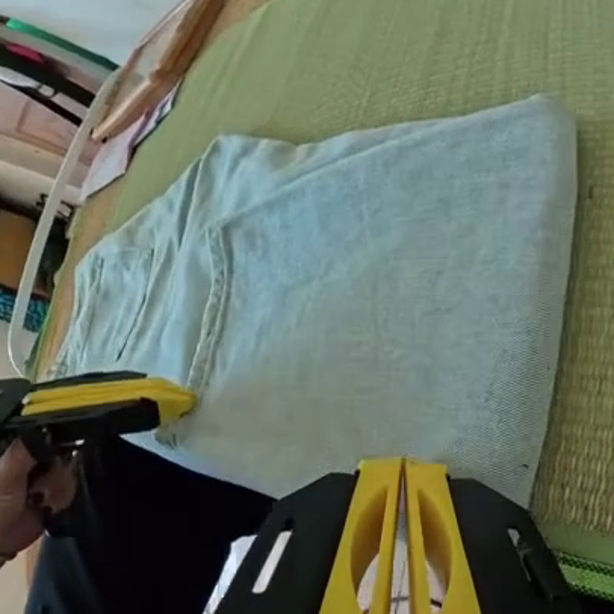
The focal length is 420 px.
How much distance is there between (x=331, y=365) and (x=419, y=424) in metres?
0.091

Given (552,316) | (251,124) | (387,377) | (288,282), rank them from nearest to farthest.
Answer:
(552,316) → (387,377) → (288,282) → (251,124)

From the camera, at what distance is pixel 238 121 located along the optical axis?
2.112ft

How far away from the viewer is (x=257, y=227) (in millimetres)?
444

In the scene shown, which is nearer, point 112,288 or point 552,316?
point 552,316

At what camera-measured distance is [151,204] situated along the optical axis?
27.29 inches

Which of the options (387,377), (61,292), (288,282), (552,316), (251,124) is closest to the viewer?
(552,316)

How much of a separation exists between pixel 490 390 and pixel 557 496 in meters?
0.071

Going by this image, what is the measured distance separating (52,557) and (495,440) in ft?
1.785

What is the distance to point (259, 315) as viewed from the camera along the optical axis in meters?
0.395

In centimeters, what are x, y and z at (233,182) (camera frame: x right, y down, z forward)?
(-8.8, -15.1, 52.0)

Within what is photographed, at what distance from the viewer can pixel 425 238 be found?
297mm

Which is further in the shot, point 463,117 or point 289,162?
point 289,162

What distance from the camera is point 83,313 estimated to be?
76.8cm

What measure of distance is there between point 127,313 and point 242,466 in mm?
399

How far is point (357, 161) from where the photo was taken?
0.376 metres

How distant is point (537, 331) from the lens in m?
0.216

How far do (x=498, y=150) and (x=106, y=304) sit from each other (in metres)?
0.646

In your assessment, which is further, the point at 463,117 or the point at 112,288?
the point at 112,288

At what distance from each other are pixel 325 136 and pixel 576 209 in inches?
11.51

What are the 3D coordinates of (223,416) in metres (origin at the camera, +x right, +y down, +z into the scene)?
(-0.079, 0.096, 0.382)

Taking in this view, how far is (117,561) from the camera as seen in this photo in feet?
1.370

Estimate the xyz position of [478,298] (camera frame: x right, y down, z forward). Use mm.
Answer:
(103, -9, 250)
